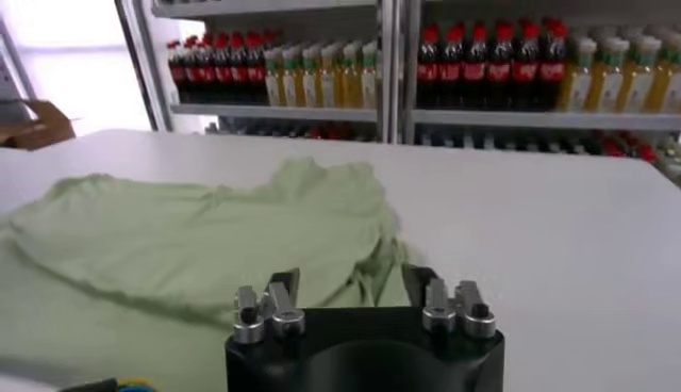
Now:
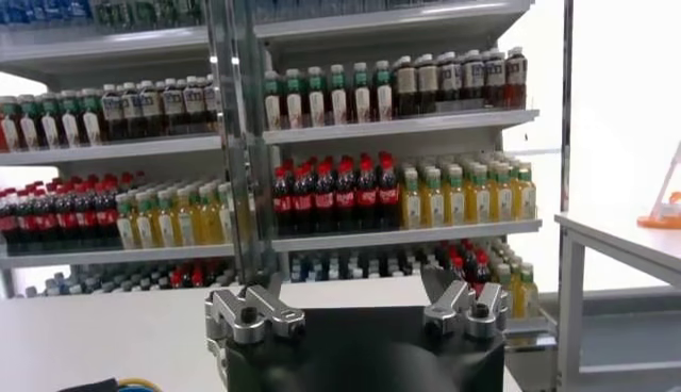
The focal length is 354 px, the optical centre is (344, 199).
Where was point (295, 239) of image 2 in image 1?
[434, 111]
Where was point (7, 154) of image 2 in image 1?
[174, 6]
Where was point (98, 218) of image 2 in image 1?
[249, 74]
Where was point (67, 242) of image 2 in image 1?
[224, 94]
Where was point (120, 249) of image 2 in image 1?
[267, 106]
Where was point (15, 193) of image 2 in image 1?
[181, 45]
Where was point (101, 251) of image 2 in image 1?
[252, 106]
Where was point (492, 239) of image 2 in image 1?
[660, 135]
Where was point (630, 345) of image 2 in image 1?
out of view
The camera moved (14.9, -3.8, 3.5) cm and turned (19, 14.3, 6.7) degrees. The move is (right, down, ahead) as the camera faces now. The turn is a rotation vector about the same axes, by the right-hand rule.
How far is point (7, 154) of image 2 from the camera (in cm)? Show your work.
Match in image 1: (174, 6)
Lens distortion: small
With the camera's turn undone = (174, 6) rotated by (-19, -14.3, -6.7) degrees = (60, 147)
Shift in x = 60 - 7 = 53 px
Pixels from centre = 60 - 344 = -284 px
Depth = (focal length · move right - pixels from centre · move ahead) / shift = (354 · 14.9 - (-284) · 3.5) / 53 = (5274.6 - (-994)) / 53 = 6268.6 / 53 = 118.3 cm
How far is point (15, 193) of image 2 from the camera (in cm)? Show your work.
Match in image 1: (181, 45)
Lens distortion: small
With the camera's turn undone = (181, 45) rotated by (-19, -14.3, -6.7) degrees = (65, 184)
Shift in x = 65 - 15 = 50 px
Pixels from centre = 65 - 344 = -279 px
Depth = (focal length · move right - pixels from centre · move ahead) / shift = (354 · 14.9 - (-279) · 3.5) / 50 = (5274.6 - (-976.5)) / 50 = 6251.1 / 50 = 125.0 cm
